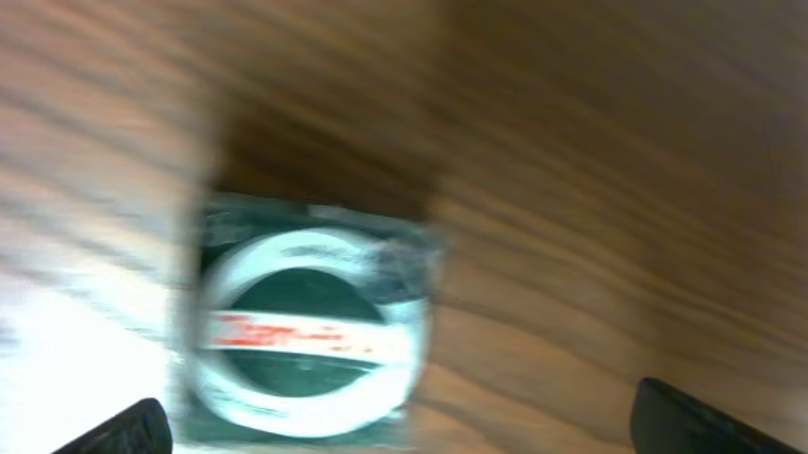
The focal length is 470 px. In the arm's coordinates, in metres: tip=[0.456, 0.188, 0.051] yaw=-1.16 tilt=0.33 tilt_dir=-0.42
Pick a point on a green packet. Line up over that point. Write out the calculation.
Green packet: pixel (307, 317)
Going straight down, the gripper lands at: (361, 370)
Gap right in the image ≈ -0.013 m
Gap up in the image ≈ 0.015 m
Image right, in the arm's axes = (cos(yaw), sin(yaw)) = (cos(-1.16), sin(-1.16)) = (0.399, -0.917)
Image up, in the arm's axes = (-sin(yaw), cos(yaw)) = (0.917, 0.399)
Move = gap right * image right + gap up * image up = -0.013 * (0.399, -0.917) + 0.015 * (0.917, 0.399) = (0.009, 0.018) m
New position = tip + move = (0.456, 0.188) + (0.009, 0.018) = (0.465, 0.206) m
Distance to move = sqrt(0.009^2 + 0.018^2) = 0.02012 m
Lined up to begin with (within 0.02 m)? 0.02012 >= 0.02, so no
